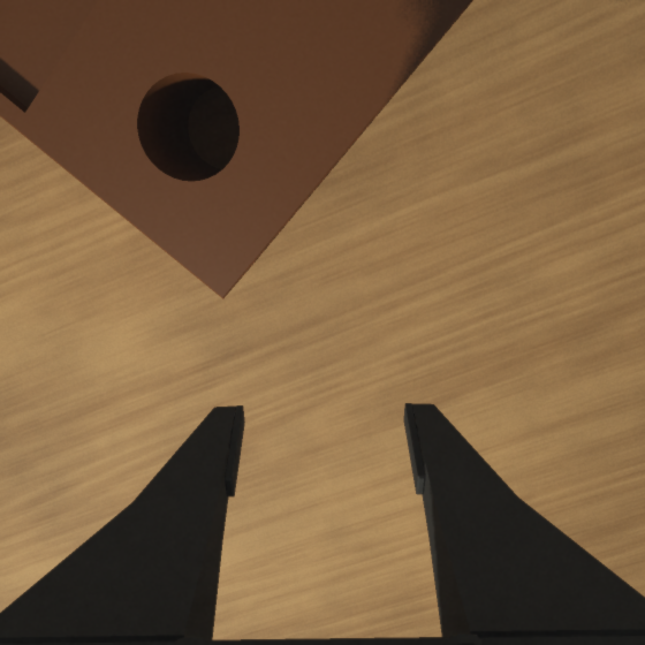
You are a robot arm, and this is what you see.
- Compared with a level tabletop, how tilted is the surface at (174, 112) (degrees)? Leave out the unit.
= 90
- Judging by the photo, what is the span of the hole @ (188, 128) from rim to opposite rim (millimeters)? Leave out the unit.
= 29
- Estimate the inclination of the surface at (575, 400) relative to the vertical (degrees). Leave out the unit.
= 90
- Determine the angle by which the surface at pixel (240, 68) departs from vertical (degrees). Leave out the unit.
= 90
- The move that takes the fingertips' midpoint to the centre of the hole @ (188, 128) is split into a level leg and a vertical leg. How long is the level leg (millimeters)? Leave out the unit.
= 73
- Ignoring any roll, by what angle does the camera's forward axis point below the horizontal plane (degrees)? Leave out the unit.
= 73
